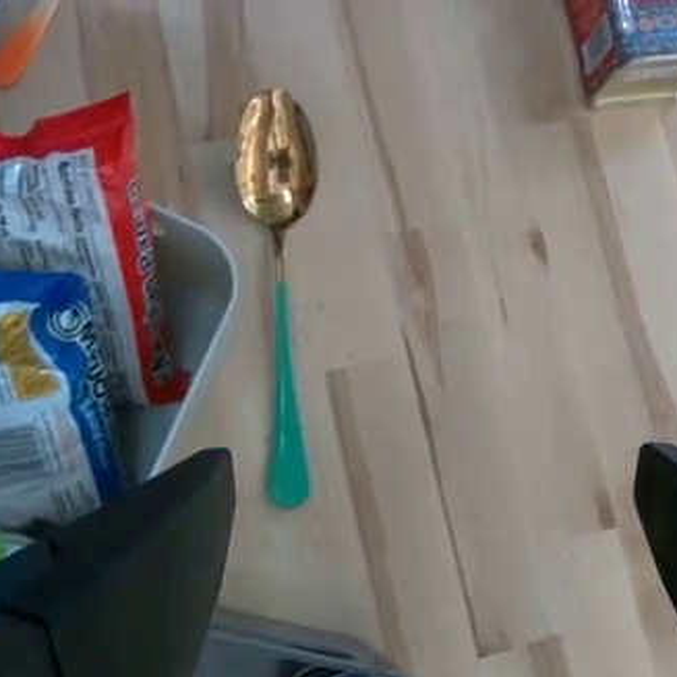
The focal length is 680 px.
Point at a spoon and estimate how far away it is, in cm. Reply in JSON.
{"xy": [274, 148], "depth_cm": 32.4}
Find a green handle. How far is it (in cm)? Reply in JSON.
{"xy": [288, 479], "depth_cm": 32.9}
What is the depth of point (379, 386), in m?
0.343
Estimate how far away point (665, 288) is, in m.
0.373
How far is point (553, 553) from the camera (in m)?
0.345
